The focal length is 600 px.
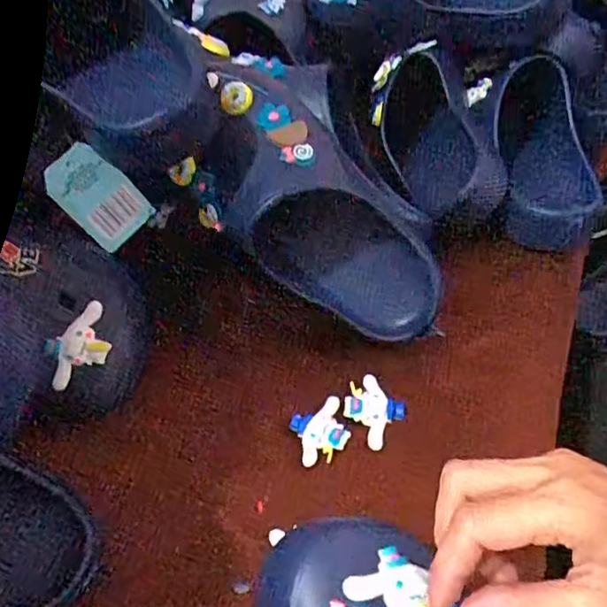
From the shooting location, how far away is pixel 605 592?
0.790ft

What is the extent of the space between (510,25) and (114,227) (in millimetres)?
441

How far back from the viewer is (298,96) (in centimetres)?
49.0

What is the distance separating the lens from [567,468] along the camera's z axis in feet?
0.85

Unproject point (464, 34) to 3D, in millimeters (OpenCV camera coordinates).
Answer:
(170, -286, 641)

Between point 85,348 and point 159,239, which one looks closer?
point 85,348

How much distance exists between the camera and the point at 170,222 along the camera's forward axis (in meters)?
0.46

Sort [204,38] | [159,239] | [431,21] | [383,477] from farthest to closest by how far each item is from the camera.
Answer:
[431,21] → [204,38] → [159,239] → [383,477]

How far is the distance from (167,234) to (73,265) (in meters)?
0.07

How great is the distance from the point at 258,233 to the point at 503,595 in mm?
288

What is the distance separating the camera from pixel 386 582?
0.28m

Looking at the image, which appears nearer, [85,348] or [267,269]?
[85,348]

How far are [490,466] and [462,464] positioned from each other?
0.01m

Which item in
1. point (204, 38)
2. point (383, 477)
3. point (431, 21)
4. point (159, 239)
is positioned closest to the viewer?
point (383, 477)

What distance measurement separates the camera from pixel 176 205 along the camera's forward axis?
453 millimetres

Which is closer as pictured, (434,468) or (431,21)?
(434,468)

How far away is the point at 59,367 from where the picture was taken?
42.0cm

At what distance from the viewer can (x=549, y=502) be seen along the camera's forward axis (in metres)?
0.24

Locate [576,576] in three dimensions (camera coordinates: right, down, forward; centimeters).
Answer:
(11.5, 11.5, 25.4)

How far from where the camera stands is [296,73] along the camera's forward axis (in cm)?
50.9

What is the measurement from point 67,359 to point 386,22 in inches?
20.13

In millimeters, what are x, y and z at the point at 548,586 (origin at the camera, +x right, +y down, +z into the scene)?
(103, 120, 255)

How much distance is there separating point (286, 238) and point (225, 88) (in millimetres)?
119
